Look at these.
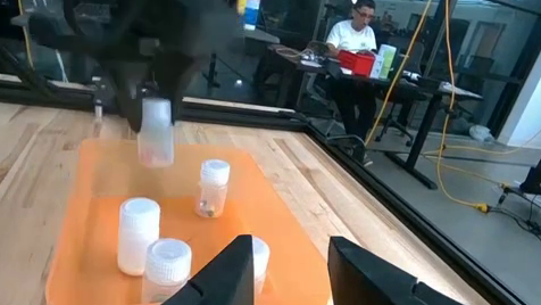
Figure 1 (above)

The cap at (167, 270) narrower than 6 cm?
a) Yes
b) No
a

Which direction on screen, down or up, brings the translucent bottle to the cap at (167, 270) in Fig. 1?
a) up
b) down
b

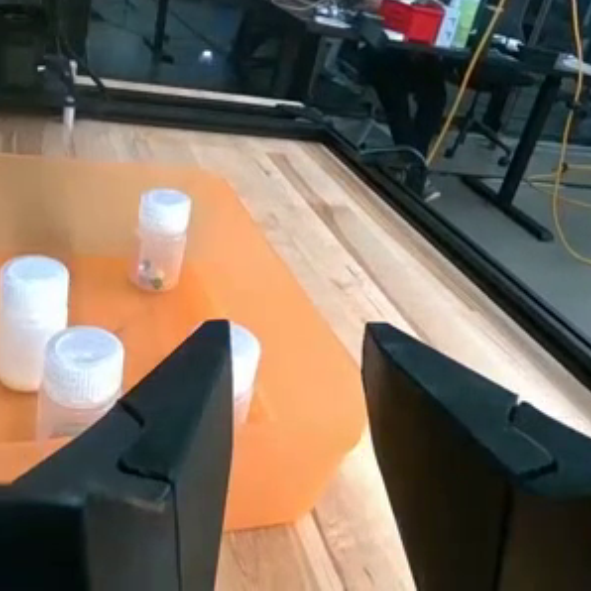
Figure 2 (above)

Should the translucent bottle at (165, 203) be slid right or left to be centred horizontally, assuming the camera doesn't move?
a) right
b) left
a

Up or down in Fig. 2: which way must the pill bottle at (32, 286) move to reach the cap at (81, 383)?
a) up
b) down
b

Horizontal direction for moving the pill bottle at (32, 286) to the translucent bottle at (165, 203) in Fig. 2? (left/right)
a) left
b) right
b

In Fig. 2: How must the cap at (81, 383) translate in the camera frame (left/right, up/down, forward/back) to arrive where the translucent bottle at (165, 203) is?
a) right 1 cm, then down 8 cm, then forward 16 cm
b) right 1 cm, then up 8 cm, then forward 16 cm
b

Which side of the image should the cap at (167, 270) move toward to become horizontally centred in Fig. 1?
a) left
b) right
b

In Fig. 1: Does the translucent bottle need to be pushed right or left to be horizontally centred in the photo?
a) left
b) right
b

